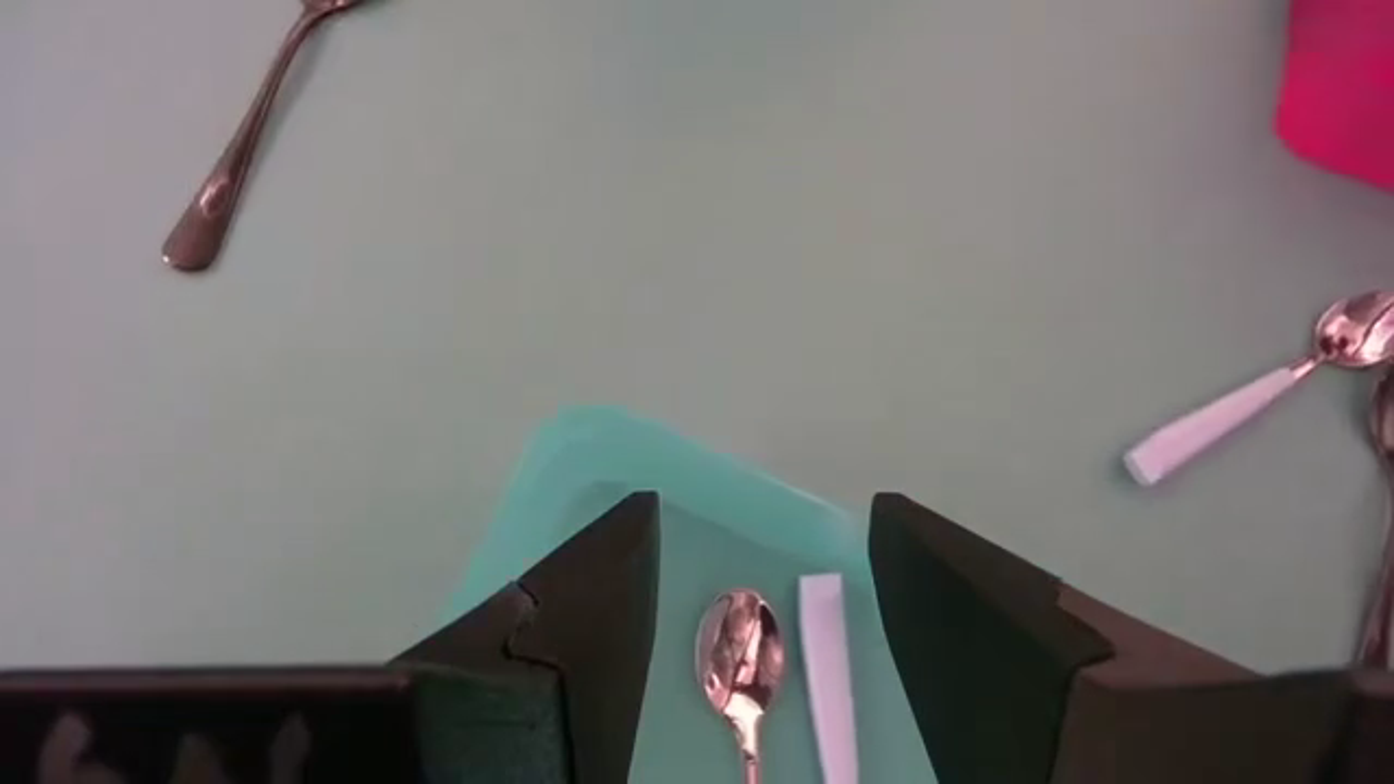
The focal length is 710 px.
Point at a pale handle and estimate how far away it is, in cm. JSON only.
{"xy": [824, 652], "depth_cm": 23.9}
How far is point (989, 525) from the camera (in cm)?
26.2
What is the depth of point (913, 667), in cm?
8.9
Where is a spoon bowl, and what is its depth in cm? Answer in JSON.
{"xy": [741, 652], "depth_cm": 23.2}
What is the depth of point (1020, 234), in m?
0.295
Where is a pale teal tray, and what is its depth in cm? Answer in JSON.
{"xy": [569, 471], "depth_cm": 24.8}
